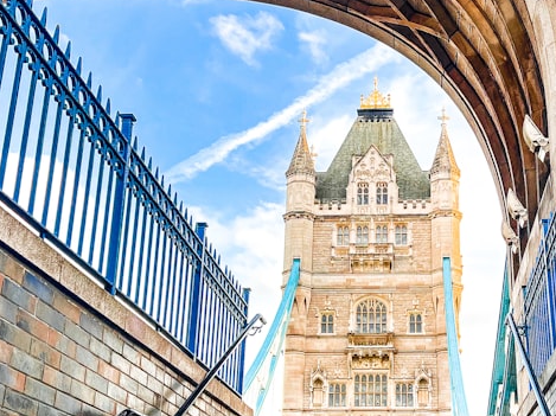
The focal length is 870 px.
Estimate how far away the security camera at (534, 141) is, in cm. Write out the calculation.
Edges: (524, 115), (545, 162)
True size ~ 40.5 cm
Size in pixels = sqrt((545 - 524)**2 + (162 - 115)**2) = 51 px
Distance = focal length * true size / size in pixels = 870 * 40.5 / 51 = 690.9 cm
